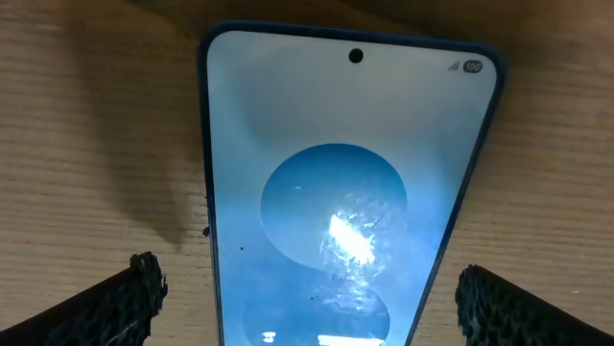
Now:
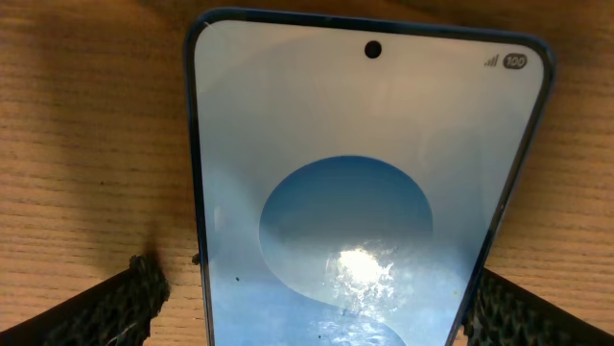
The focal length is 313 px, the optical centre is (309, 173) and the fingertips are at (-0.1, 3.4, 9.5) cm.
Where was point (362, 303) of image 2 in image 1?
[348, 269]
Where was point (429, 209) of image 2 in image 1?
[403, 188]
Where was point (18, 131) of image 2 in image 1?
[50, 122]
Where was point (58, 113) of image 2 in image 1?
[84, 107]
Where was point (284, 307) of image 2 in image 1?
[281, 273]
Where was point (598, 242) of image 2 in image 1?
[547, 217]
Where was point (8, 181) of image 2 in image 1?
[40, 165]
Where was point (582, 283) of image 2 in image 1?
[535, 251]
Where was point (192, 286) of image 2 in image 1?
[200, 257]
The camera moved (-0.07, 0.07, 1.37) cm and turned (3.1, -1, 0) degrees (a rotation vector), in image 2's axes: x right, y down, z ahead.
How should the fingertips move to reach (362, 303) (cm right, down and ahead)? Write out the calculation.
In image 1: (348, 269)
Lens distortion: small
With the camera's turn undone = (348, 269) rotated by (-3.1, 1, 0) degrees = (354, 288)
Disparity in y = 288 − 303 = -15 px
Pixels from centre = 288 − 173 = 115 px
Depth = (focal length × move down − pixels from centre × move ahead) / disparity = (313 × 0.07 − 115 × 1.37) / (-15) = (21.91 − 157.55) / (-15) = -135.64 / (-15) = 9.0 cm
Right of the camera = (x − centre x) × depth / focal length = (362 − 309) × 9.0 / 313 = 1.5 cm
Down from the camera = (y − centre y) × depth / focal length = (303 − 173) × 9.0 / 313 = 3.7 cm
Offset = (right, down, depth) − fingertips = (1.5, 3.7, 9.0) − (-0.1, 3.4, 9.5) = (1.6, 0.3, -0.5) cm
If I closed now, would that point be between the fingertips? yes
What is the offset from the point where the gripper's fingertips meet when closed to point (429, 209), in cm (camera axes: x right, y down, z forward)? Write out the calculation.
In image 1: (403, 188)
Lens distortion: small
With the camera's turn undone = (403, 188) rotated by (-3.1, 1, 0) degrees = (409, 205)
Disparity in x = 409 − 429 = -20 px
Pixels from centre = 409 − 309 = 100 px
Depth = (focal length × move right − pixels from centre × move ahead) / disparity = (313 × (-0.07) − 100 × 1.37) / (-20) = (-21.91 − 137) / (-20) = -158.91 / (-20) = 7.9 cm
Right of the camera = (x − centre x) × depth / focal length = (429 − 309) × 7.9 / 313 = 3.0 cm
Down from the camera = (y − centre y) × depth / focal length = (209 − 173) × 7.9 / 313 = 0.9 cm
Offset = (right, down, depth) − fingertips = (3.0, 0.9, 7.9) − (-0.1, 3.4, 9.5) = (3.1, -2.5, -1.6) cm
If I closed now, would that point be between the fingertips? no
